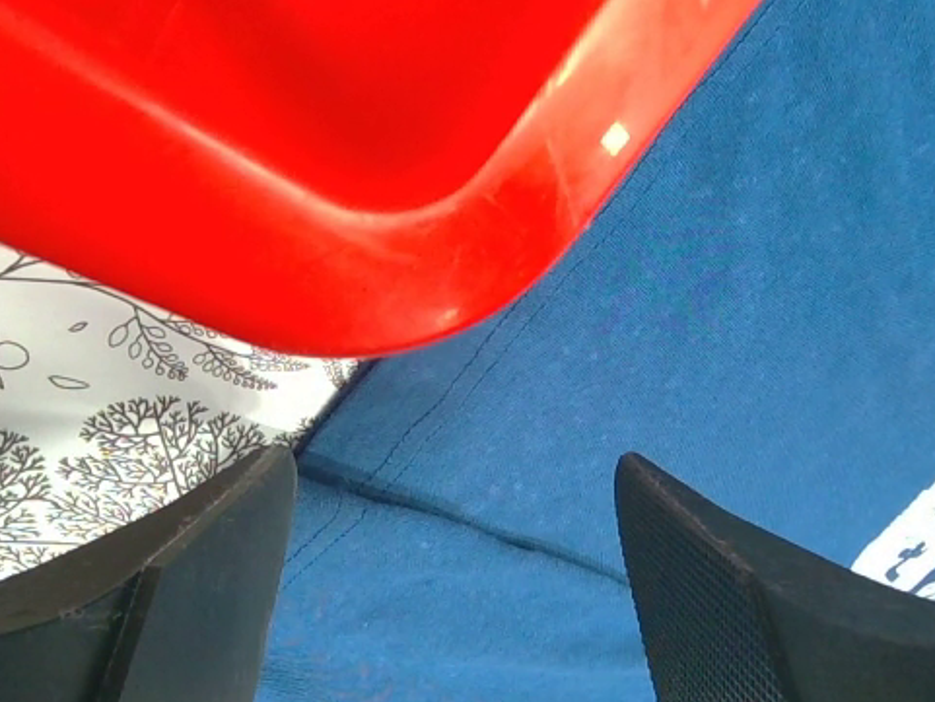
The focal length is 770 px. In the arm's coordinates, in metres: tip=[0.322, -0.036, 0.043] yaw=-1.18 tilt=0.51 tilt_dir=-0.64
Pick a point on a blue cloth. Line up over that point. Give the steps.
Blue cloth: at (834, 279)
Where the gripper would land: (396, 389)
Gap right in the picture ≈ 0.129 m
Gap up in the picture ≈ 0.000 m
Picture right, in the arm's axes = (cos(yaw), sin(yaw)) = (cos(-1.18), sin(-1.18)) = (0.381, -0.925)
Picture up, in the arm's axes = (-sin(yaw), cos(yaw)) = (0.925, 0.381)
Move = gap right × picture right + gap up × picture up = 0.129 × (0.381, -0.925) + 0.000 × (0.925, 0.381) = (0.049, -0.119) m
Target = tip + move = (0.322, -0.036) + (0.049, -0.119) = (0.371, -0.155) m
Length of the move = √(0.049² + (-0.119)²) = 0.129 m
Lined up before moving (within 0.02 m)? 0.129 ≥ 0.02, so no
